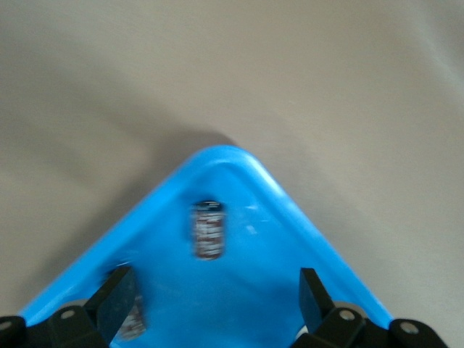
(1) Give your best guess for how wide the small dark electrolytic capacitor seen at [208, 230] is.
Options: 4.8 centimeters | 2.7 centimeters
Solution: 2.7 centimeters
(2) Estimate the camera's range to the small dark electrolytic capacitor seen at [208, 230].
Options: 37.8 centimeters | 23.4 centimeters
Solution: 23.4 centimeters
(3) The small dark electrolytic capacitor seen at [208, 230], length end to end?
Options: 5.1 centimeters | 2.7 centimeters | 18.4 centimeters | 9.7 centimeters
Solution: 5.1 centimeters
